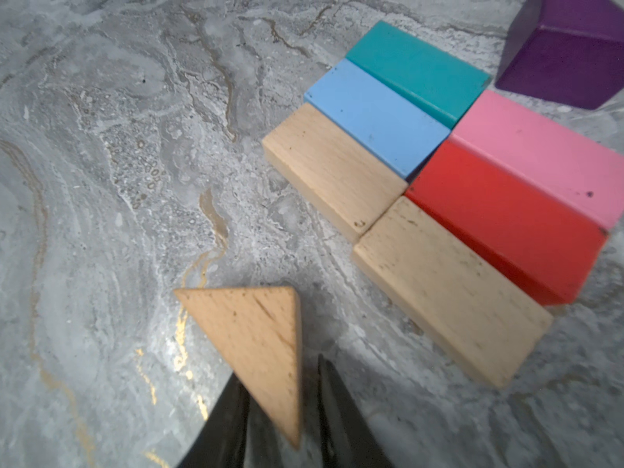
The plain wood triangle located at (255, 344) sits 8.1 cm from the camera.
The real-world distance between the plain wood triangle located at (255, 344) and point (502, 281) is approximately 8.5 cm.
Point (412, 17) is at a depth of 15.5 cm.
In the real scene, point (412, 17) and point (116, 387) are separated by 22.7 cm, point to point.
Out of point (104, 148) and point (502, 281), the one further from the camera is point (104, 148).
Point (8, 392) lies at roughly 9.6 cm from the camera.
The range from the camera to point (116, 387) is 9.7 cm.
